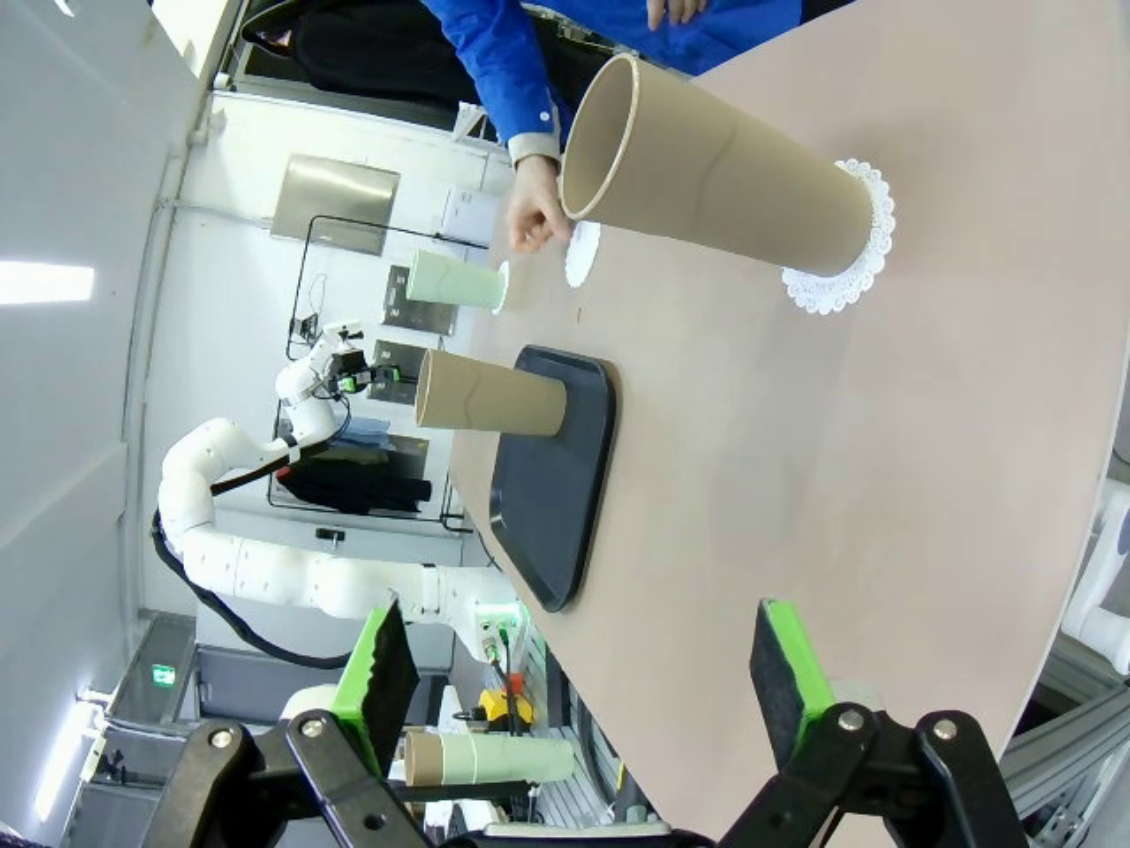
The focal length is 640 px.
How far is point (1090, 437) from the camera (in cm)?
19.0
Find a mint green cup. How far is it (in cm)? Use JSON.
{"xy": [452, 281], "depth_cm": 103.4}
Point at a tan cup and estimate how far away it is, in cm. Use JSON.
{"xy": [664, 159], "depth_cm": 26.1}
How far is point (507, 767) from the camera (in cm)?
84.9
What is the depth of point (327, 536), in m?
4.289
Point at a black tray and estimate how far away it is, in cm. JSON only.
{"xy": [548, 484], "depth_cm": 73.0}
